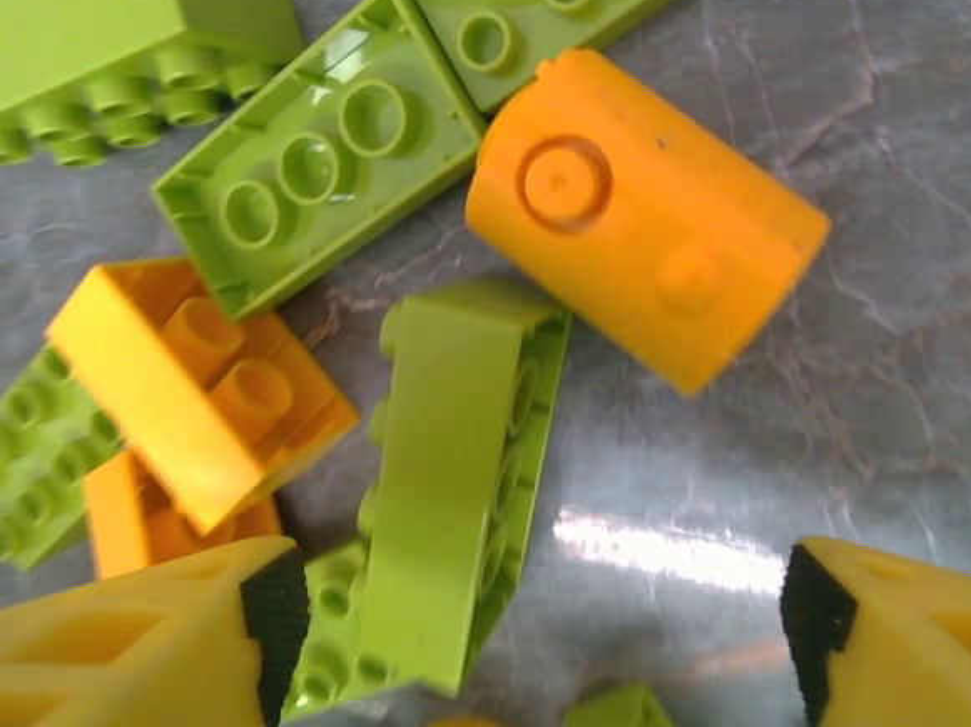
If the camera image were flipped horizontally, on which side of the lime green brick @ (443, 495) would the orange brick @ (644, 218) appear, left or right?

left

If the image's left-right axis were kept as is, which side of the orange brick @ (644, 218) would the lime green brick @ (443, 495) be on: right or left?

left

